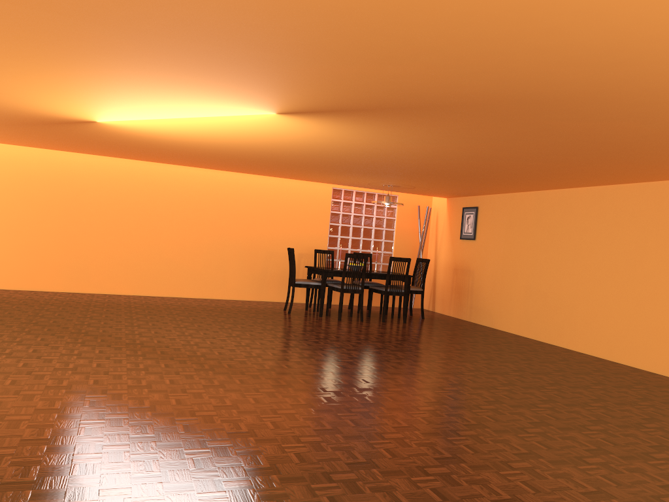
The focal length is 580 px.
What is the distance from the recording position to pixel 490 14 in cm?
194

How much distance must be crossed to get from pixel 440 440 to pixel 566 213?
4.25 metres

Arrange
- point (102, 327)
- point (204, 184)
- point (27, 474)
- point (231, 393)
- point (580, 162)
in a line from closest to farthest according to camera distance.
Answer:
point (27, 474) < point (231, 393) < point (580, 162) < point (102, 327) < point (204, 184)

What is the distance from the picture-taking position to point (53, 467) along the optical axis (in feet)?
6.97

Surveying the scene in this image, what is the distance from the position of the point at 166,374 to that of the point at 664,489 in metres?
2.73

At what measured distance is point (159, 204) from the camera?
764cm

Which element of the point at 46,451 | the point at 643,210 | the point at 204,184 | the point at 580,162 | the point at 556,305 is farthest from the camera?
the point at 204,184

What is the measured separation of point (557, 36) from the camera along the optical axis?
208 cm

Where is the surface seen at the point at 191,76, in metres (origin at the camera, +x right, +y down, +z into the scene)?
(-0.75, -0.92, 3.05)

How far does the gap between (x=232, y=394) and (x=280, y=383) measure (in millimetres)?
421

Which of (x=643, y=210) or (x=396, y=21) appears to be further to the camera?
(x=643, y=210)

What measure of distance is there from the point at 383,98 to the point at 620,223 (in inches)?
140

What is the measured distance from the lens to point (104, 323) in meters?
5.29

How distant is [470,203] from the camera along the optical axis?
8.05m

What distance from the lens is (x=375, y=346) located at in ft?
17.4

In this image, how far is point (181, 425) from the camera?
106 inches

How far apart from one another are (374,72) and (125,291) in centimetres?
582

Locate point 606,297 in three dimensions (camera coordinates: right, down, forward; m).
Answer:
(2.68, 0.45, 5.71)

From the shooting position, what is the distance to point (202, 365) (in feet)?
12.9

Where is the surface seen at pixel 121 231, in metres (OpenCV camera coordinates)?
(-2.76, -0.25, 7.50)

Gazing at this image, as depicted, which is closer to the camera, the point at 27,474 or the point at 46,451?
the point at 27,474

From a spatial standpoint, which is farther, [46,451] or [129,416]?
[129,416]

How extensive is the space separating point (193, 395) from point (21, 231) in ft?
16.5
